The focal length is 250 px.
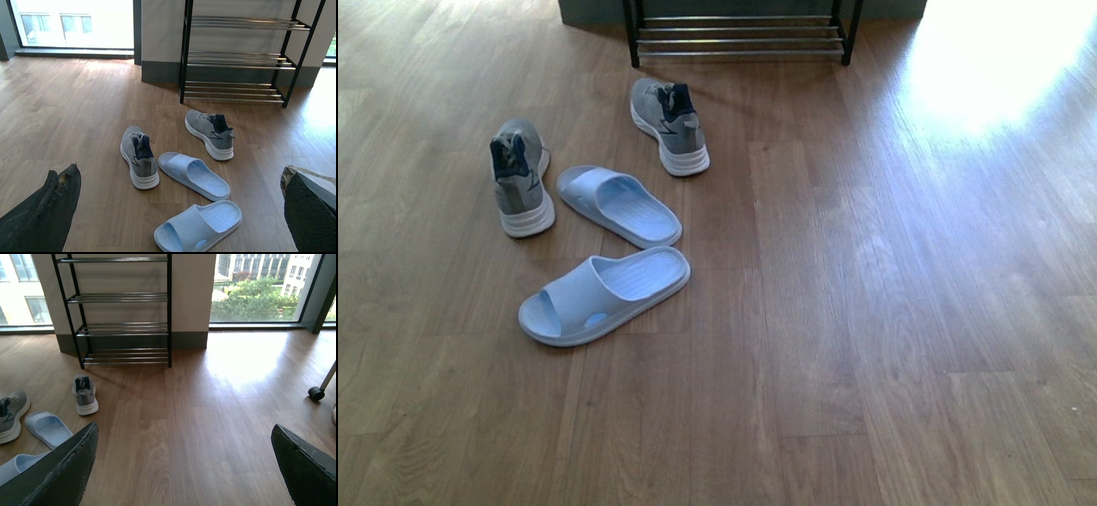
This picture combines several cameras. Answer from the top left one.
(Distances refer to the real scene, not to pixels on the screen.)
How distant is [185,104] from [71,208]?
107.8 centimetres

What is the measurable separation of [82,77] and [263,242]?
118.2 cm

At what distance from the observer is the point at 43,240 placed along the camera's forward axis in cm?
7.3

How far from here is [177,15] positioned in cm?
114.0

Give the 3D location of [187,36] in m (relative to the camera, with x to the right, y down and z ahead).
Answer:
(0.084, -0.385, 1.054)

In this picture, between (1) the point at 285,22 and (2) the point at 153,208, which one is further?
(1) the point at 285,22

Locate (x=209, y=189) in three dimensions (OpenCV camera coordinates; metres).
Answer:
(0.119, 0.182, 0.713)

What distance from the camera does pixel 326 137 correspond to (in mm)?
983

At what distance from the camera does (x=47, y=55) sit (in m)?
1.622

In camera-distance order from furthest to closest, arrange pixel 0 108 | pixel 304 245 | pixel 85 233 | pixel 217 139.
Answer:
1. pixel 0 108
2. pixel 217 139
3. pixel 85 233
4. pixel 304 245

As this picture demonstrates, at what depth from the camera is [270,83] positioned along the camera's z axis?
138.5cm

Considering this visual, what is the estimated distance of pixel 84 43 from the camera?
1836 mm

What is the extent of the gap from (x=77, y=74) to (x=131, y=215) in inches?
40.04

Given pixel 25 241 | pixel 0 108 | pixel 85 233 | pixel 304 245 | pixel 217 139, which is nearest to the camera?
pixel 25 241

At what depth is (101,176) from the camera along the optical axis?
0.768 m

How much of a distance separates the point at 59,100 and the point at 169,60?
1.879 feet

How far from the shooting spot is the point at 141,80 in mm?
1345

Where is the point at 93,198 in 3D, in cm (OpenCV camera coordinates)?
(-21.5, 21.0, 70.2)

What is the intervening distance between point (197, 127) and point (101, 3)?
4.254 feet

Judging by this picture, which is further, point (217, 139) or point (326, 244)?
point (217, 139)

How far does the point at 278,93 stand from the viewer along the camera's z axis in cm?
126.5

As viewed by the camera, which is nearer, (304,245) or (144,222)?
(304,245)

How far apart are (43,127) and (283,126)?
3.213 feet
